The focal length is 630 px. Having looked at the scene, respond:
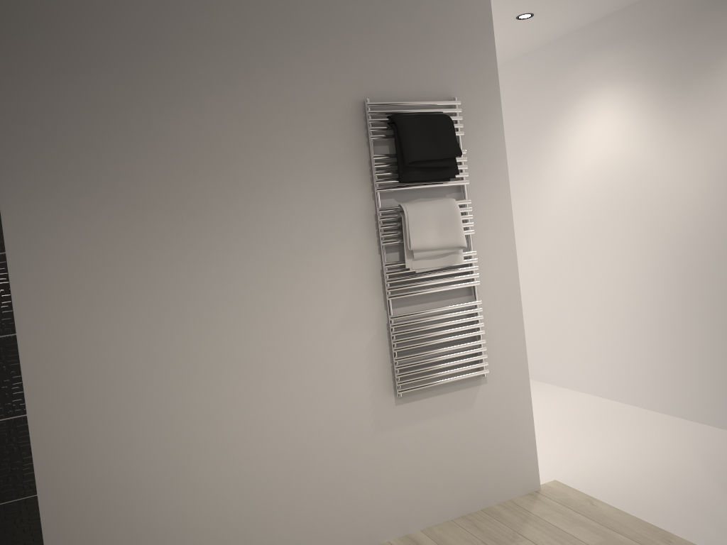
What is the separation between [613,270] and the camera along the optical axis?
4180 millimetres

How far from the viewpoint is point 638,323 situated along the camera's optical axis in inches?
159

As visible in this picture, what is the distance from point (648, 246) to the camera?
3.90 metres

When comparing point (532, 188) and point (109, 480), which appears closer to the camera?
point (109, 480)

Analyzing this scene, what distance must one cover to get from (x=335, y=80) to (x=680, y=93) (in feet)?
7.04

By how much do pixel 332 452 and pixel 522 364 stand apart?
3.37 feet

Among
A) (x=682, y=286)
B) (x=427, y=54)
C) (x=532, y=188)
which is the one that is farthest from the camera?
(x=532, y=188)

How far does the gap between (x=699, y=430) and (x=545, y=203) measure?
73.1 inches

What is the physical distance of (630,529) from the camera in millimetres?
2592

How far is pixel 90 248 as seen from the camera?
7.38 ft

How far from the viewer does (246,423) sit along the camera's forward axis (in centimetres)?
247

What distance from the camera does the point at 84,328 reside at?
88.0 inches

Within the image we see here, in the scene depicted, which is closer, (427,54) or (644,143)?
(427,54)

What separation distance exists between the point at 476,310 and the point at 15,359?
1.85 meters

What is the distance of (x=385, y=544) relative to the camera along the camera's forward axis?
8.83 feet

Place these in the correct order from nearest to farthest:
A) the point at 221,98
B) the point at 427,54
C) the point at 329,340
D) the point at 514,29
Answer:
the point at 221,98
the point at 329,340
the point at 427,54
the point at 514,29

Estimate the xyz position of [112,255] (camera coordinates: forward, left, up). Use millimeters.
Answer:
(2278, 909, -12)

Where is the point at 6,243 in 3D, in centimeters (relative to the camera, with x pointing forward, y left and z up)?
(214, 121, 3)

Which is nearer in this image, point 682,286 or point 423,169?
point 423,169

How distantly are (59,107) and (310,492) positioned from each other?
1756mm

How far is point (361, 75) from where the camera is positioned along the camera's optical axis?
270cm

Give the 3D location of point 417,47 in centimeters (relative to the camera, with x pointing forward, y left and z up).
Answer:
(281, -24, 91)

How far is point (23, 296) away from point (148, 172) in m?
0.60
